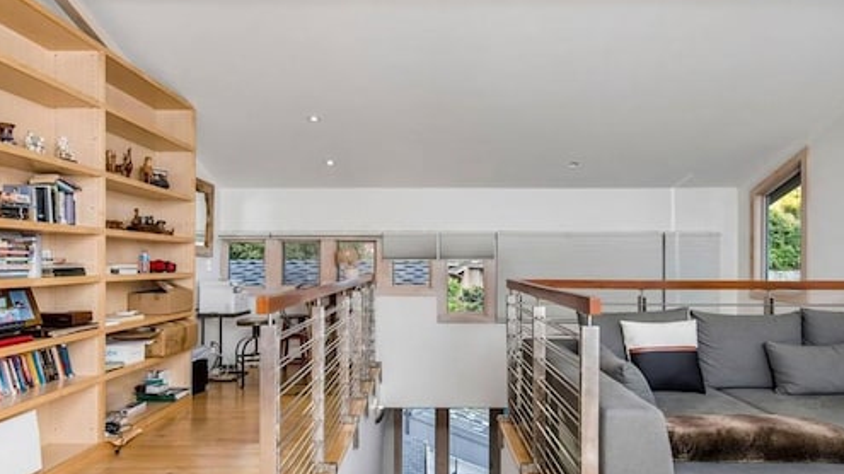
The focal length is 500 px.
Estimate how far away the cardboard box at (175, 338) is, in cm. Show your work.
Opposite edges: (147, 347), (198, 337)
True size: about 36.8 cm
Apparent size = sqrt((198 - 147)^2 + (347 - 337)^2) = 52 px
Depth = focal length * true size / apparent size = 500 * 36.8 / 52 = 353.8 cm
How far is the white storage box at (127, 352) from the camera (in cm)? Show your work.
Opposite edges: (105, 353), (146, 352)
True size: about 26.4 cm
Apparent size = sqrt((146 - 105)^2 + (353 - 352)^2) = 41 px
Depth = focal length * true size / apparent size = 500 * 26.4 / 41 = 322.0 cm
